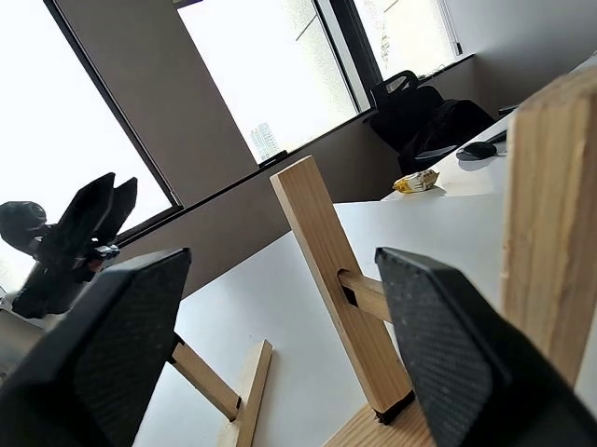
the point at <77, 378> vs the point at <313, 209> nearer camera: The point at <77, 378>
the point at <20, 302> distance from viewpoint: 0.263m
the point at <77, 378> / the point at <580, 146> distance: 0.124m
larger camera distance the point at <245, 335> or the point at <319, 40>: The point at <319, 40>
